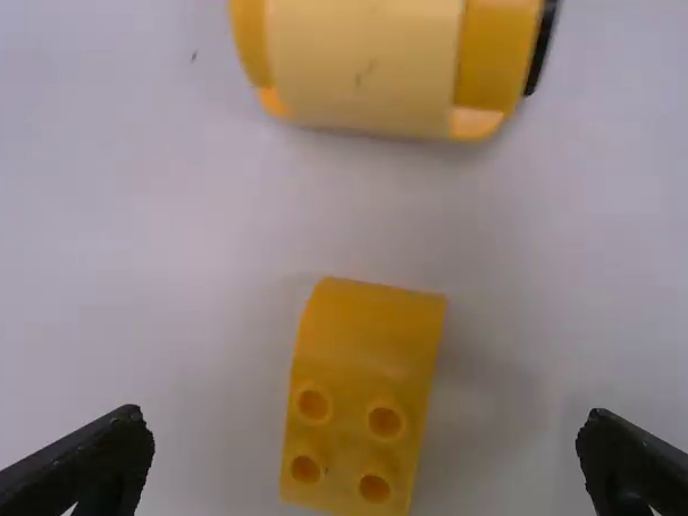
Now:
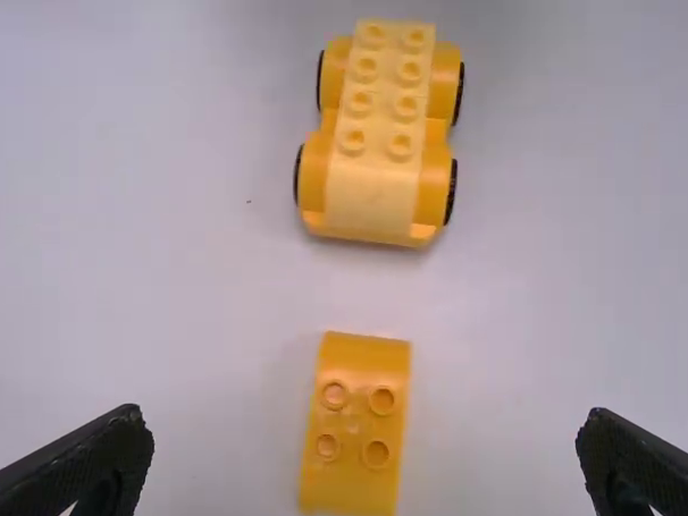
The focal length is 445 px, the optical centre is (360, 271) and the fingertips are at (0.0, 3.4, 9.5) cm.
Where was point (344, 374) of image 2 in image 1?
[336, 364]
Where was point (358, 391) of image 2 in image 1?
[355, 389]
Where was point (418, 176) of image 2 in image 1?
[463, 2]
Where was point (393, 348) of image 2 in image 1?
[414, 310]
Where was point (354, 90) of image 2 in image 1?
out of view
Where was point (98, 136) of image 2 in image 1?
out of view
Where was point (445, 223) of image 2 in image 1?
[525, 94]
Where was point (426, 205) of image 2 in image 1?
[479, 72]
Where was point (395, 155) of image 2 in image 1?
out of view
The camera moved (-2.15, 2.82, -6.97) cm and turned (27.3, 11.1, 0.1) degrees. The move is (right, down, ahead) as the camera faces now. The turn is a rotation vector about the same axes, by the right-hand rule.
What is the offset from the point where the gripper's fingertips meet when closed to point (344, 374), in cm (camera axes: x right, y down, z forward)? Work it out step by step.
Match in image 1: (336, 364)
Lens distortion: small
With the camera's turn undone = (336, 364) rotated by (-27.3, -11.1, -0.1) degrees = (227, 643)
Shift in y = 643 - 374 = 269 px
Pixels from centre = 643 - 271 = 372 px
Depth = (focal length * move down - pixels from centre * move ahead) / shift = (445 * 2.82 - 372 * (-6.97)) / 269 = (1254.9 - (-2592.84)) / 269 = 3847.74 / 269 = 14.3 cm
Right of the camera = (x - centre x) * depth / focal length = (344 - 360) * 14.3 / 445 = -0.5 cm
Down from the camera = (y - centre y) * depth / focal length = (374 - 271) * 14.3 / 445 = 3.3 cm
Offset = (right, down, depth) - fingertips = (-0.5, 3.3, 14.3) - (0.0, 3.4, 9.5) = (-0.5, -0.1, 4.8) cm
Would the fingertips close on that exact spot? no
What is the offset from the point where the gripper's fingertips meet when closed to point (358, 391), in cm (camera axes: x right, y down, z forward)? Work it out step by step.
Match in image 1: (355, 389)
Lens distortion: small
With the camera's turn undone = (355, 389) rotated by (-27.3, -11.1, -0.1) degrees = (251, 682)
Shift in y = 682 - 391 = 291 px
Pixels from centre = 682 - 271 = 411 px
Depth = (focal length * move down - pixels from centre * move ahead) / shift = (445 * 2.82 - 411 * (-6.97)) / 291 = (1254.9 - (-2864.67)) / 291 = 4119.57 / 291 = 14.2 cm
Right of the camera = (x - centre x) * depth / focal length = (358 - 360) * 14.2 / 445 = -0.1 cm
Down from the camera = (y - centre y) * depth / focal length = (391 - 271) * 14.2 / 445 = 3.8 cm
Offset = (right, down, depth) - fingertips = (-0.1, 3.8, 14.2) - (0.0, 3.4, 9.5) = (-0.1, 0.4, 4.7) cm
Would the fingertips close on that exact spot? no
